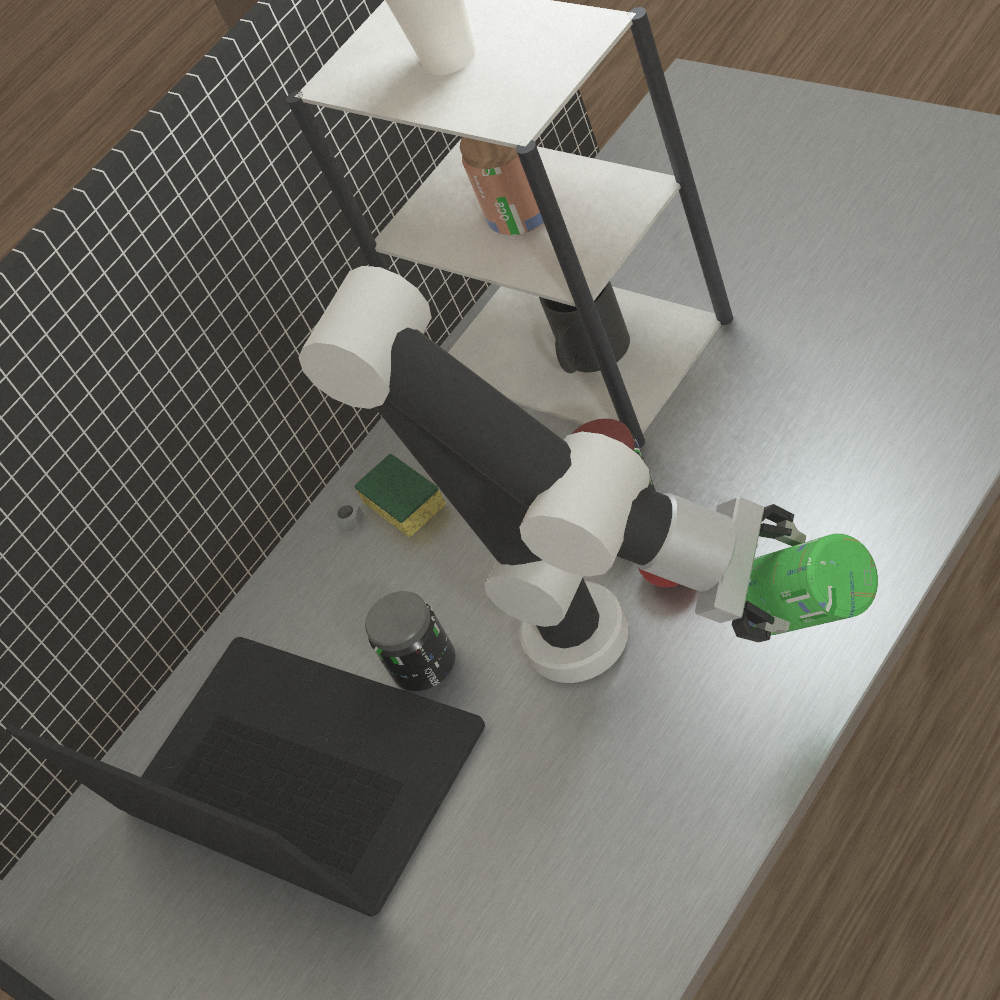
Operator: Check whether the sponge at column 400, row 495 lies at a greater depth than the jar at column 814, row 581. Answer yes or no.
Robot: yes
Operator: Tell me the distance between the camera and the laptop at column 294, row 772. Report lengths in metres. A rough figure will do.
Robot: 1.8 m
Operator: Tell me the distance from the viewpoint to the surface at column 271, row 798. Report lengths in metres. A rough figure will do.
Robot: 1.8 m
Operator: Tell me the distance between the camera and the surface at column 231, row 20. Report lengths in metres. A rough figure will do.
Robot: 4.1 m
